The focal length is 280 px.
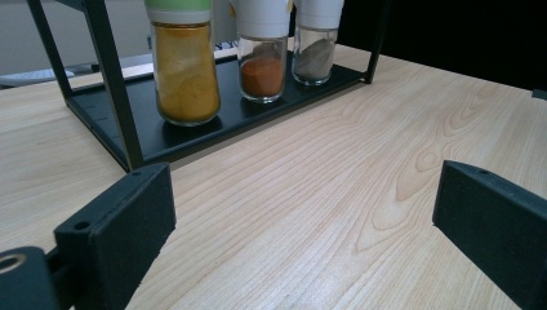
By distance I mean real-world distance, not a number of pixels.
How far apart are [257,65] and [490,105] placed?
378mm

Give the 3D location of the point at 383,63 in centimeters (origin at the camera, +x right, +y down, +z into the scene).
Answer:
(24.0, -19.6, 60.1)

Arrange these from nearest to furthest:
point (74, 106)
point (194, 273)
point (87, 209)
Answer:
1. point (87, 209)
2. point (194, 273)
3. point (74, 106)

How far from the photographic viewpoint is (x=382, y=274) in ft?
0.61

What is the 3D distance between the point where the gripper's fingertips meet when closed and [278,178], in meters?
0.15

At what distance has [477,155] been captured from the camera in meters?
0.32

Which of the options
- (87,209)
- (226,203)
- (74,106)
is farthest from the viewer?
(74,106)

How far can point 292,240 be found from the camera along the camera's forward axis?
204mm

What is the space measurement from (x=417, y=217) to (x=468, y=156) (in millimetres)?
139

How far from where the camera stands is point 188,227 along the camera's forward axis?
0.21 meters

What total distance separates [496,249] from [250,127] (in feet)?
0.90

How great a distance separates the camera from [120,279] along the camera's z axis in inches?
2.48

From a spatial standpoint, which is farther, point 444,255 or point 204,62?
point 204,62

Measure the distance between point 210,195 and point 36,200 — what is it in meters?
0.14

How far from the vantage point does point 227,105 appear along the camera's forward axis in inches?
14.08

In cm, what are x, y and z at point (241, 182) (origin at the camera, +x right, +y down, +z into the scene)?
(-2.8, 2.5, 25.4)

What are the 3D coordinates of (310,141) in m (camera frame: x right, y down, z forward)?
(0.043, -0.015, 0.319)

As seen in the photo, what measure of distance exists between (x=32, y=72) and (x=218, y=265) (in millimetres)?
1585

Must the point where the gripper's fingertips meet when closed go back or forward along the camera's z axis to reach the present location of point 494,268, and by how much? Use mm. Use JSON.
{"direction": "back", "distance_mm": 36}

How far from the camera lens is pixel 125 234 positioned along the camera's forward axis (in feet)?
0.21

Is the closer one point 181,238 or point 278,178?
point 181,238

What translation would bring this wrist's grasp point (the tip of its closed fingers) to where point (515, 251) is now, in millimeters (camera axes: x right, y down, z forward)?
(51, 18, -42)

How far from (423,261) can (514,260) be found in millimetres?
140

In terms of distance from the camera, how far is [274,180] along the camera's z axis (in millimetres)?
259

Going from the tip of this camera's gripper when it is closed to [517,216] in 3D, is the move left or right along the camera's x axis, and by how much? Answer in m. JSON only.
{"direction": "right", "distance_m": 0.051}

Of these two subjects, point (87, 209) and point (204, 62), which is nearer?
point (87, 209)

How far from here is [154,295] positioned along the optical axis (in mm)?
166
